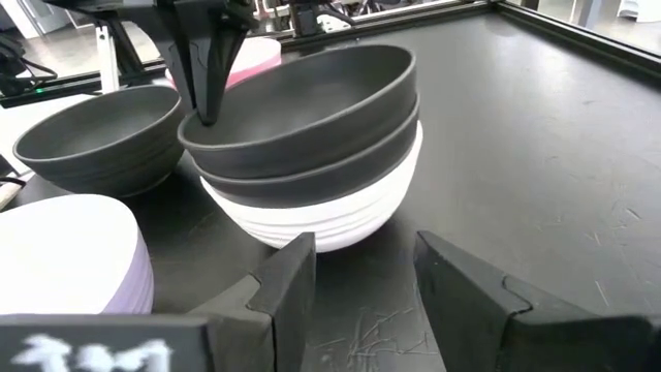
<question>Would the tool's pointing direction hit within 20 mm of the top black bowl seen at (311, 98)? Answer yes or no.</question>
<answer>No.</answer>
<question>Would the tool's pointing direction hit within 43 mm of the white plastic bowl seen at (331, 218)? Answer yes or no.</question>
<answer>Yes.</answer>
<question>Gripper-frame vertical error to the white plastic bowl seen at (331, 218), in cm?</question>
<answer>You'd move 2.4 cm down.</answer>
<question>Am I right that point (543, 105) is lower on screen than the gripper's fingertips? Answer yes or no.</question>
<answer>No.</answer>
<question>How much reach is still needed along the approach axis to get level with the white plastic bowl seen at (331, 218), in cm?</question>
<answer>About 6.9 cm, forward only.</answer>
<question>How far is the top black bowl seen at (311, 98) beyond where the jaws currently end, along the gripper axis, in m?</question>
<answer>About 0.203 m.</answer>
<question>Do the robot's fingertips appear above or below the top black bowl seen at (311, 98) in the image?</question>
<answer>In the image, the robot's fingertips are below the top black bowl seen at (311, 98).</answer>
